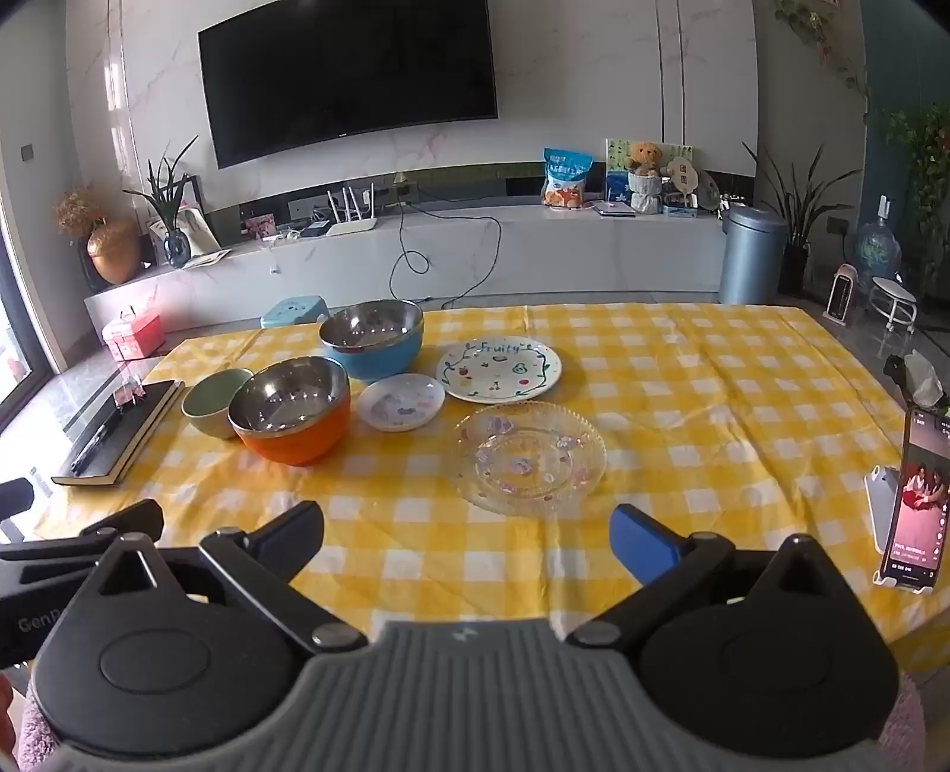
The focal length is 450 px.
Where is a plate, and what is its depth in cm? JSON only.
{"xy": [486, 371], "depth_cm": 51.0}
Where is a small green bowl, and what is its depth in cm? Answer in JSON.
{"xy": [209, 398], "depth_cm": 46.0}
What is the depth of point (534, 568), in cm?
30.3
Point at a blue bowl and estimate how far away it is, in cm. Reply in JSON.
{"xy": [371, 350], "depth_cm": 45.4}
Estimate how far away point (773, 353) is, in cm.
50.0
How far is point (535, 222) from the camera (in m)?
1.474
